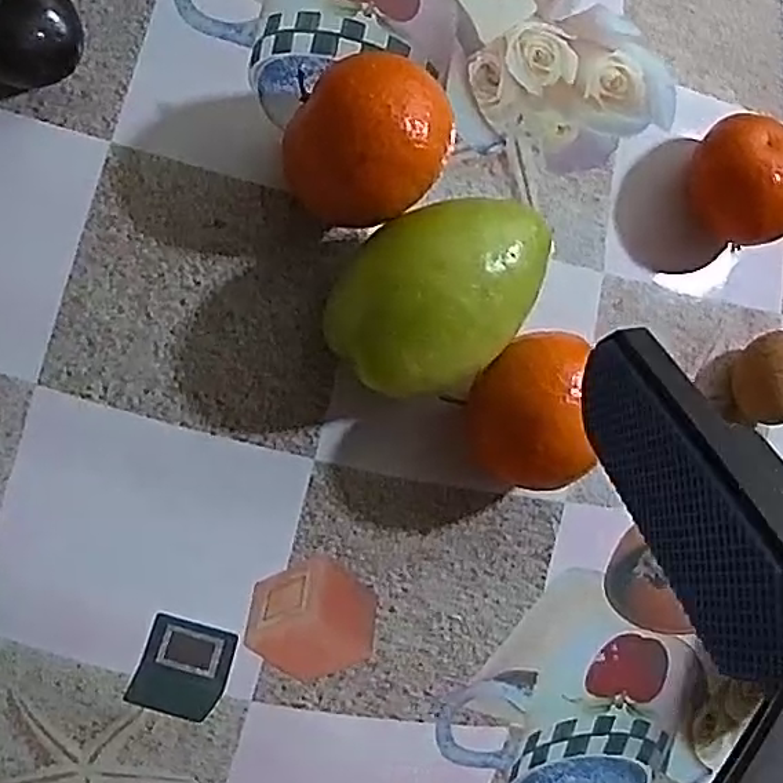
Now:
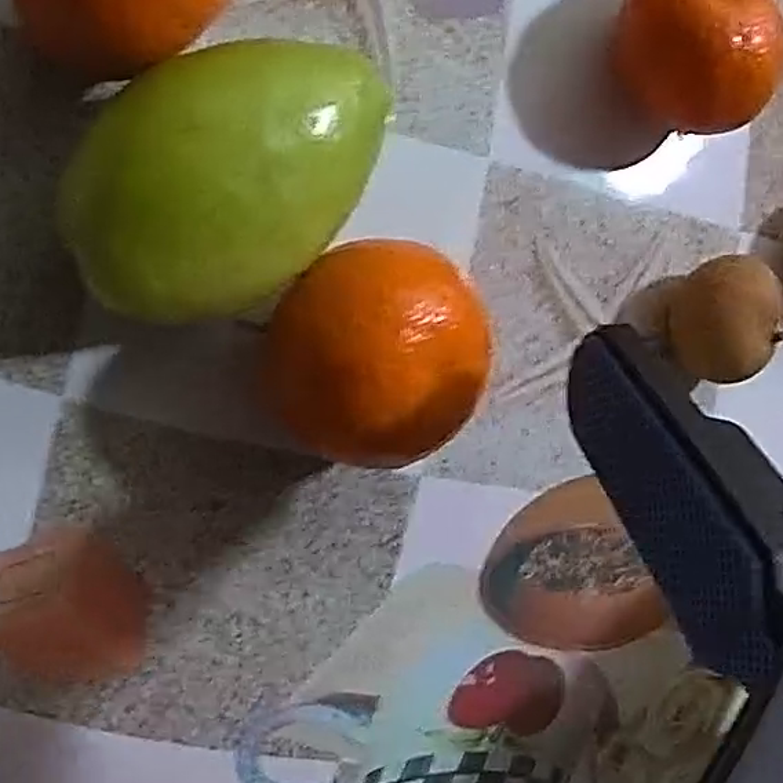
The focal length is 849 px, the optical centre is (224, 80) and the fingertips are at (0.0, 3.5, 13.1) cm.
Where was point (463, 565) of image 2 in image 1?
[594, 569]
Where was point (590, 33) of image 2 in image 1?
[671, 176]
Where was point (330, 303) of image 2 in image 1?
[521, 376]
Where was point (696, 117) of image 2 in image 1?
[749, 234]
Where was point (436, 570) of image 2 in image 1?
[575, 572]
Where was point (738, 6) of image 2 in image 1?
[777, 152]
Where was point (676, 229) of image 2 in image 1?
[734, 316]
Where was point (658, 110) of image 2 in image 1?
[721, 231]
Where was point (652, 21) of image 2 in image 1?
[717, 166]
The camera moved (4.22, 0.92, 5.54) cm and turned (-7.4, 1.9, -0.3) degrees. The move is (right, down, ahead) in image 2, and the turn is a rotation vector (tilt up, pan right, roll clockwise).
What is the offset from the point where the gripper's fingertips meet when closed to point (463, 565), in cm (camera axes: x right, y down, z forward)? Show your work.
Match in image 1: (594, 569)
Lens distortion: too large to triangulate
Estimated depth ≈ 13.7 cm
Right of the camera ≈ 4.5 cm
Down from the camera ≈ 9.2 cm
Offset = (right, down, depth) - fingertips = (4.5, 9.2, 13.7) - (0.0, 3.5, 13.1) = (4.5, 5.7, 0.6) cm
Is that point where the fingertips would close? no
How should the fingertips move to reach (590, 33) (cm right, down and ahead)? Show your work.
Match in image 1: (671, 176)
Lens distortion: too large to triangulate
Estimated depth ≈ 16.8 cm
Right of the camera ≈ 7.8 cm
Down from the camera ≈ -1.0 cm
Offset = (right, down, depth) - fingertips = (7.8, -1.0, 16.8) - (0.0, 3.5, 13.1) = (7.8, -4.5, 3.7) cm
Is that point where the fingertips would close? no
